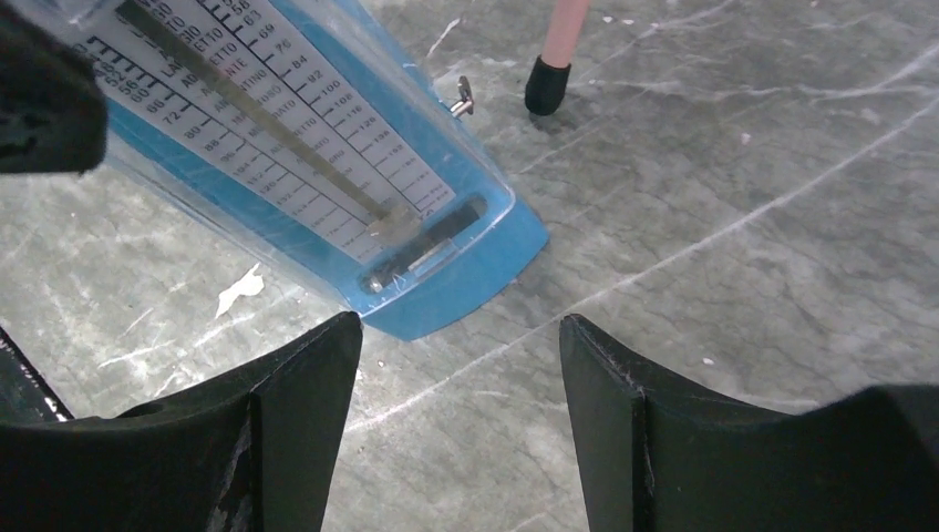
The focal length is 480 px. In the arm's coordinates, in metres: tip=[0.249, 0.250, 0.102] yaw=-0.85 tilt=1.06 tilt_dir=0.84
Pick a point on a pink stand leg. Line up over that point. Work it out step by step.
Pink stand leg: pixel (546, 88)
Going straight down, the gripper lands at: (505, 334)
Offset right in the image: about 0.024 m
Offset up in the image: about 0.116 m
Image right, in the arm's axes = (cos(yaw), sin(yaw)) = (cos(-0.85), sin(-0.85)) = (0.660, -0.751)
Image up, in the arm's axes = (-sin(yaw), cos(yaw)) = (0.751, 0.660)
Move = offset right * image right + offset up * image up = 0.024 * (0.660, -0.751) + 0.116 * (0.751, 0.660) = (0.103, 0.059) m
New position = tip + move = (0.249, 0.250) + (0.103, 0.059) = (0.352, 0.309) m
Distance to move = sqrt(0.103^2 + 0.059^2) = 0.119 m
Already lined up (within 0.02 m)? 0.119 >= 0.02, so no
